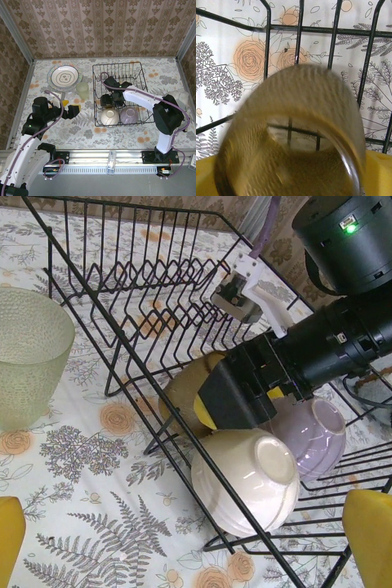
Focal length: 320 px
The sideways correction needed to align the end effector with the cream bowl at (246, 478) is 2.4 inches right.
